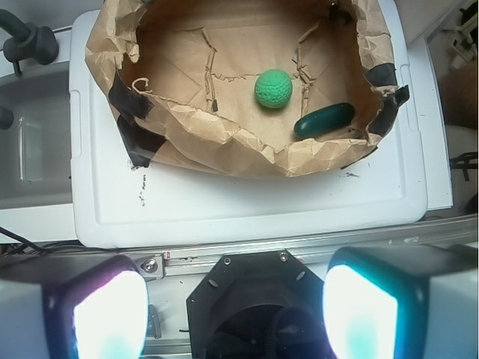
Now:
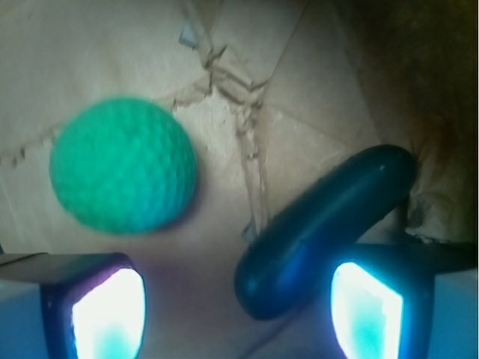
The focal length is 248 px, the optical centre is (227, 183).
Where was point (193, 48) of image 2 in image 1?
[295, 63]
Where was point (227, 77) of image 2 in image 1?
[304, 74]
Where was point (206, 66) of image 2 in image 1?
[298, 69]
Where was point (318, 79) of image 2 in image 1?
[332, 82]
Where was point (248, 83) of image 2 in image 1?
[310, 77]
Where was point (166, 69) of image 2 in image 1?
[285, 67]
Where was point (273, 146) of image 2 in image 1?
[312, 98]
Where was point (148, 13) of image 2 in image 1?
[284, 48]
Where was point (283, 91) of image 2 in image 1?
[320, 83]
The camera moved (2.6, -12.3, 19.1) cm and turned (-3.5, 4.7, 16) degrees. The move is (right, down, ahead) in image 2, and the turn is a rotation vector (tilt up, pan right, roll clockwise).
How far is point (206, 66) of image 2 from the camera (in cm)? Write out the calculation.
Match in image 1: (298, 69)
Lens distortion: small
Corrected for the turn = (298, 69) rotated by (3.5, -4.7, -16) degrees = (242, 39)
Parallax in x = 242 − 206 = 36 px
Pixels from centre = 242 − 227 = 15 px
Depth = (focal length × move right − pixels from centre × move ahead) / parallax = (248 × 2.6 − 15 × 19.1) / 36 = (644.8 − 286.5) / 36 = 358.3 / 36 = 10.0 cm
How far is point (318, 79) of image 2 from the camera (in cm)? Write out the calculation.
Match in image 1: (332, 82)
Lens distortion: small
Corrected for the turn = (332, 82) rotated by (3.5, -4.7, -16) degrees = (278, 44)
Parallax in x = 278 − 318 = -40 px
Pixels from centre = 278 − 227 = 51 px
Depth = (focal length × move right − pixels from centre × move ahead) / parallax = (248 × 2.6 − 51 × 19.1) / (-40) = (644.8 − 974.1) / (-40) = -329.3 / (-40) = 8.2 cm
